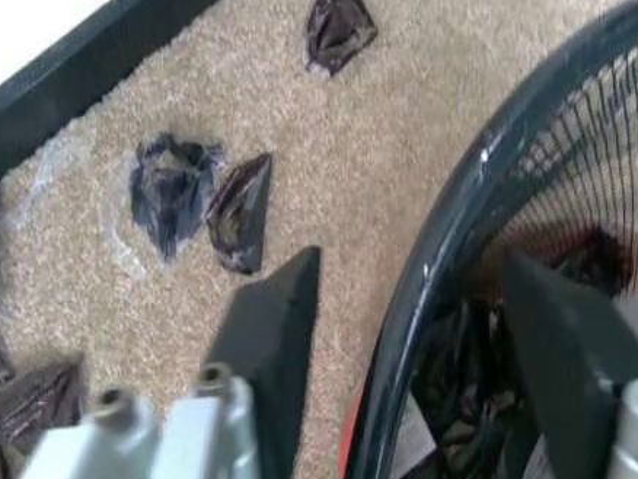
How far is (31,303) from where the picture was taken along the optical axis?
1.115 feet

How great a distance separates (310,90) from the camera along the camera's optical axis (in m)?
0.381

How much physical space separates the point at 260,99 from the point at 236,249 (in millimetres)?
90

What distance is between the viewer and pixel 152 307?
344mm

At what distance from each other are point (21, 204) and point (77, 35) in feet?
0.332

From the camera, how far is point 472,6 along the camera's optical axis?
0.405 metres

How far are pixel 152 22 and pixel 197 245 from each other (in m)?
0.119

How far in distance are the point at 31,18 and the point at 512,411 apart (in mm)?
354

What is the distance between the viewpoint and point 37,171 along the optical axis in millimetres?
352

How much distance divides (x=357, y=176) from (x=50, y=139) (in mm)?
218

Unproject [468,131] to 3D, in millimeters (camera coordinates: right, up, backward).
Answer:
(124, 67, -386)

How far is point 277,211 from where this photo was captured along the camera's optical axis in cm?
36.3

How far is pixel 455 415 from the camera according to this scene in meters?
0.331

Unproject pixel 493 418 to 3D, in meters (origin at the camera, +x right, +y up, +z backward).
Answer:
(0.128, -0.099, -0.331)

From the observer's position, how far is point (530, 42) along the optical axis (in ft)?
1.326

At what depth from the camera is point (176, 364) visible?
33.8 centimetres

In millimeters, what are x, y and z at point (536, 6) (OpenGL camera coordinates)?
(194, 155, -411)

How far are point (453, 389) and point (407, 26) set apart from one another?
22.5 cm
